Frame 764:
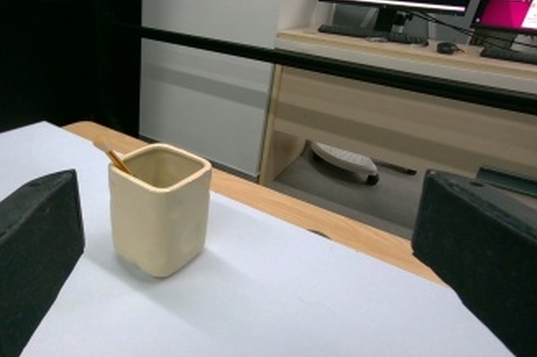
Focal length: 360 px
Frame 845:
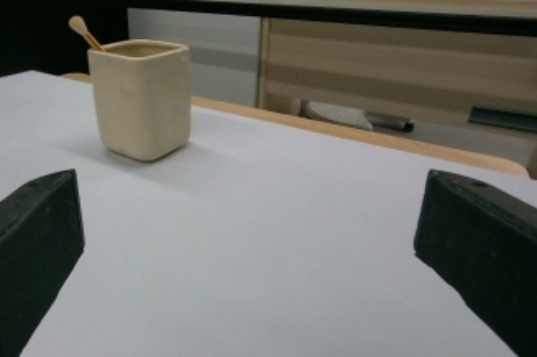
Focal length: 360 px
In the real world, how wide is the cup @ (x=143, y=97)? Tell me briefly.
Close to 9.3cm.
